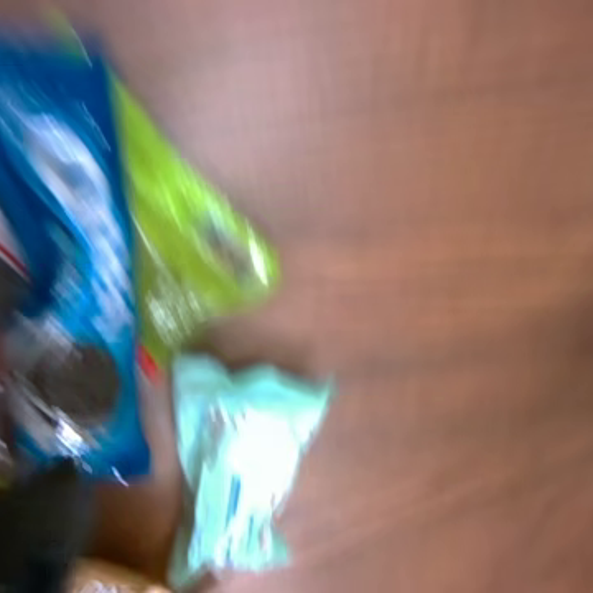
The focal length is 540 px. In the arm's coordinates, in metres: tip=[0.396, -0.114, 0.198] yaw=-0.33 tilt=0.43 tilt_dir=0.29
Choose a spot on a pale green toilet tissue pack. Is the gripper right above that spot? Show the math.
Pale green toilet tissue pack: pixel (249, 412)
Going straight down, the gripper lands at: (211, 293)
Offset right in the picture ~ 0.015 m
Offset up in the picture ~ -0.063 m
Picture right, in the arm's axes = (cos(yaw), sin(yaw)) = (cos(-0.33), sin(-0.33)) = (0.946, -0.324)
Picture up, in the arm's axes = (-sin(yaw), cos(yaw)) = (0.324, 0.946)
Move = offset right * picture right + offset up * picture up = 0.015 * (0.946, -0.324) + (-0.063) * (0.324, 0.946) = (-0.006, -0.064) m
Target = tip + move = (0.396, -0.114) + (-0.006, -0.064) = (0.390, -0.178) m
Length of the move = sqrt((-0.006)**2 + (-0.064)**2) = 0.064 m
Lined up (within 0.02 m)? 0.064 >= 0.02, so no
